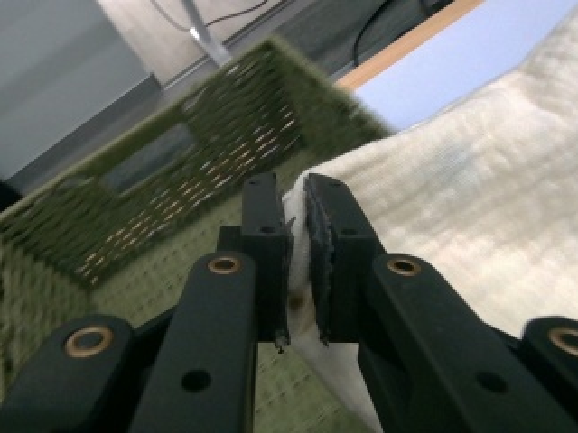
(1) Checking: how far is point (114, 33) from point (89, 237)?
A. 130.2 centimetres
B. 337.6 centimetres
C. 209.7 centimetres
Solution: A. 130.2 centimetres
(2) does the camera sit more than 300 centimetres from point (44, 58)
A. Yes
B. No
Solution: B. No
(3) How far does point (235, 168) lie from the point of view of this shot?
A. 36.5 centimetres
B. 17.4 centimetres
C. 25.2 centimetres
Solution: A. 36.5 centimetres
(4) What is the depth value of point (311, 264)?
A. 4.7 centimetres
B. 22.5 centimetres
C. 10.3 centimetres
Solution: C. 10.3 centimetres
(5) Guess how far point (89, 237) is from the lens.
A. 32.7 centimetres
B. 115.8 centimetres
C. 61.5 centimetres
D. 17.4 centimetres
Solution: A. 32.7 centimetres
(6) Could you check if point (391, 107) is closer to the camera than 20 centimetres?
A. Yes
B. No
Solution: B. No
